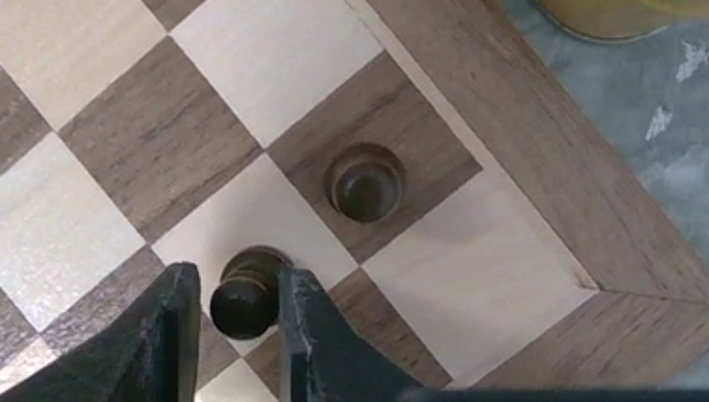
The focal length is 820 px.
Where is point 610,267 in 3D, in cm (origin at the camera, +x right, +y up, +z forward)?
(4.9, -1.3, 16.4)

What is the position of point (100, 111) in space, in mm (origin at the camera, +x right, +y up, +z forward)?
(-51, 18, 160)

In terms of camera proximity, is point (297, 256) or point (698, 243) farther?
point (698, 243)

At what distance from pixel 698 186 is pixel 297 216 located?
0.09 m

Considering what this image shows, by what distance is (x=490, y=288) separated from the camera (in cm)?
16.4

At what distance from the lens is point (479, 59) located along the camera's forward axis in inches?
6.28

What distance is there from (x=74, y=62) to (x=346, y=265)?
0.07m

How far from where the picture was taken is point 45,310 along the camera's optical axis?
0.16 meters

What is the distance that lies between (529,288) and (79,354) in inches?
3.71

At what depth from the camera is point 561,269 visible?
16.4 cm

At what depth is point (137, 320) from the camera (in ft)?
0.37

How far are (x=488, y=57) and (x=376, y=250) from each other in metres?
0.04

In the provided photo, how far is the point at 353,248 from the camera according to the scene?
0.16 metres

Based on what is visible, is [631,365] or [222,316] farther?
[631,365]

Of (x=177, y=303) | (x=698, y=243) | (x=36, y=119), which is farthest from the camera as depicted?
(x=698, y=243)

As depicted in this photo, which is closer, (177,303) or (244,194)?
(177,303)

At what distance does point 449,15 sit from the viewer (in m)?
0.16

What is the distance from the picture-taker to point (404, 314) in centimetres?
16.5

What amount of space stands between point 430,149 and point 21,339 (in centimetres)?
9.3

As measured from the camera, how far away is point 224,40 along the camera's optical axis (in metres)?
0.16

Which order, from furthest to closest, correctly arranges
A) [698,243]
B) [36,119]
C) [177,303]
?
[698,243] → [36,119] → [177,303]

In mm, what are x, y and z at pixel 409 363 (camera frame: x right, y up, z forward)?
(11, -33, 166)

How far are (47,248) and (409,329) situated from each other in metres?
0.08
